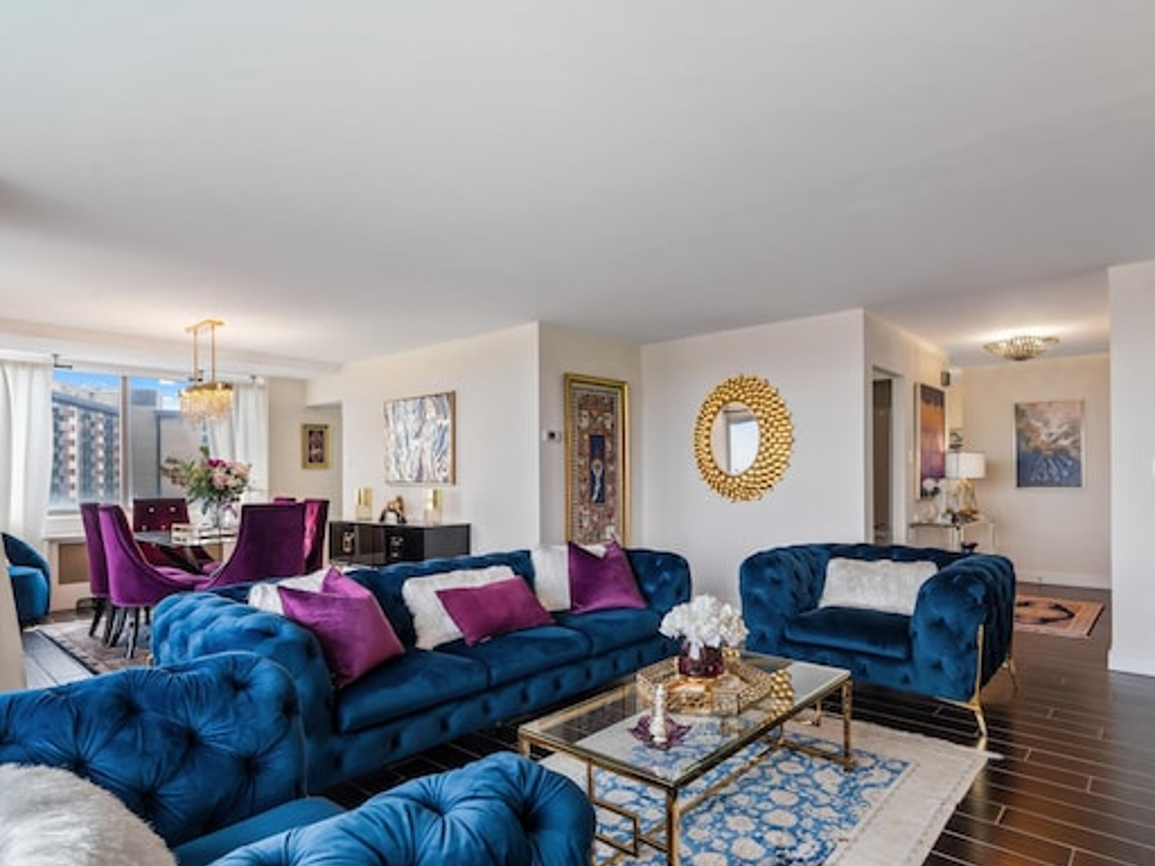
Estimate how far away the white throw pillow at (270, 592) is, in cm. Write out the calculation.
Opposite edges: (247, 602), (322, 586)
Actual span ≈ 31.1 cm
Span in pixels = √((322 - 247)² + (602 - 586)²) = 77 px
Focal length ≈ 680 px
Distance = focal length · actual span / span in pixels = 680 · 31.1 / 77 = 274.6 cm
